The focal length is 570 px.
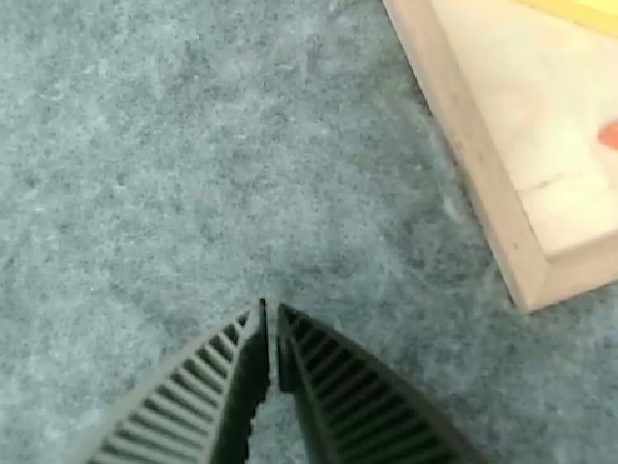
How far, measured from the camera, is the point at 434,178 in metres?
0.151

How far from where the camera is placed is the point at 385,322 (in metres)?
0.143

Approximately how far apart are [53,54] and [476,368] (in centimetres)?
14.7

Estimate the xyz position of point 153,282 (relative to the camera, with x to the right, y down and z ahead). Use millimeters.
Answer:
(-41, 13, 152)

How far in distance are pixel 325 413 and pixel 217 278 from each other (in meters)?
0.066

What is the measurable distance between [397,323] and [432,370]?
0.014 m

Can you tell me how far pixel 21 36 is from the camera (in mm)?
171

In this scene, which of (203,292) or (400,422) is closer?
(400,422)

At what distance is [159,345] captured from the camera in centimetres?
14.7

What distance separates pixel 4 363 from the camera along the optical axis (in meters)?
0.148

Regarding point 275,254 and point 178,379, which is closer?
point 178,379

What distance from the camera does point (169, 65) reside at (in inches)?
6.55

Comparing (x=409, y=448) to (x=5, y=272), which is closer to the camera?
(x=409, y=448)

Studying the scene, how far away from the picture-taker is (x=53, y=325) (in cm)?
15.0

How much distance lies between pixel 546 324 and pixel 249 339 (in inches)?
2.97

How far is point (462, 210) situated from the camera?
0.147 metres

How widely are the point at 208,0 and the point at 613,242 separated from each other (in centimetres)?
13.0

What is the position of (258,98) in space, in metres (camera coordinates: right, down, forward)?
(-0.014, -0.038, 0.162)

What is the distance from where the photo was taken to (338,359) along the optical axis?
0.355ft

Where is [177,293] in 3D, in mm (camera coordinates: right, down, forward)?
(-35, 16, 150)

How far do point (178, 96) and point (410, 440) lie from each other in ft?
0.386
